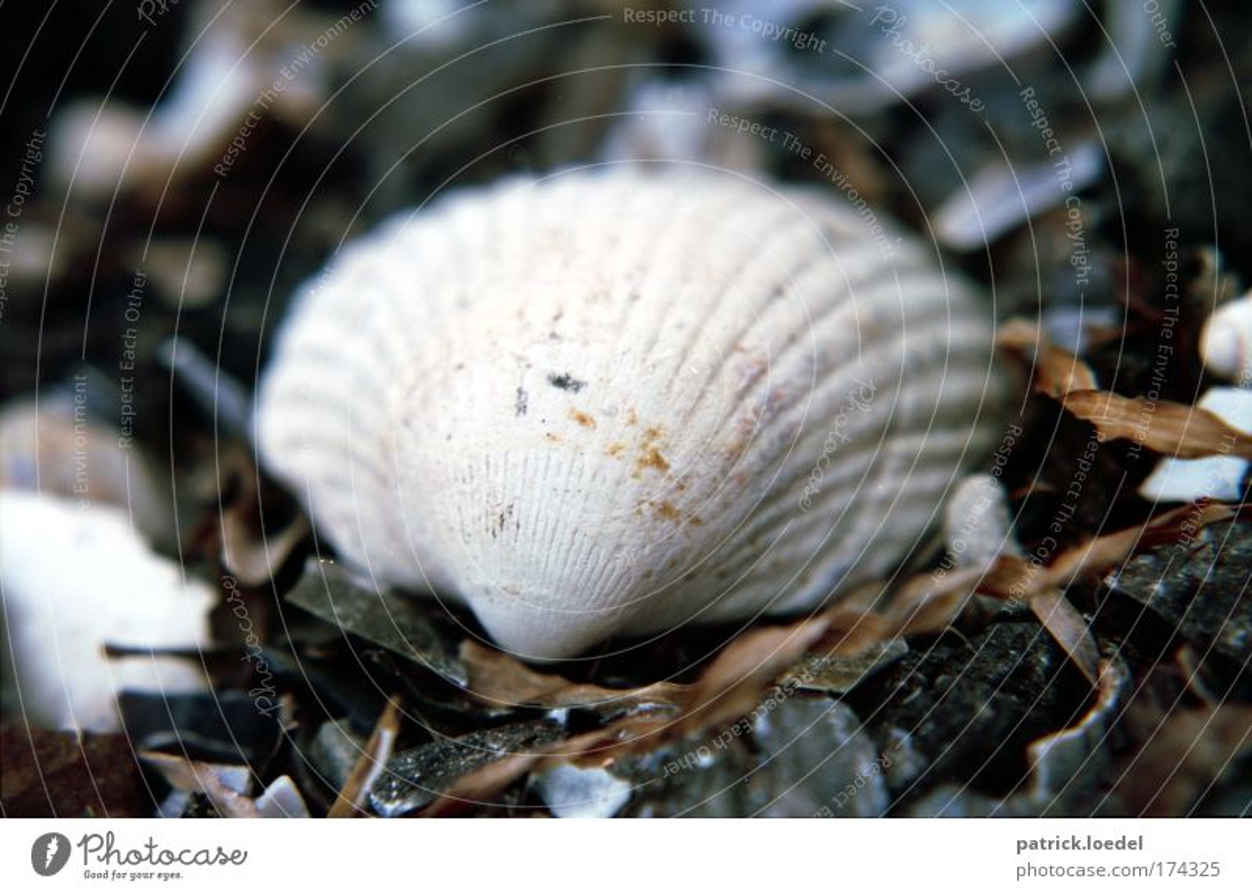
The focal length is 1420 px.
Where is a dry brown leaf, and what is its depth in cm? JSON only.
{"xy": [787, 646], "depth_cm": 6.1}
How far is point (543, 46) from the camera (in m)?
0.08
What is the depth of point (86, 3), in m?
0.08
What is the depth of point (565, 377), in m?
0.06
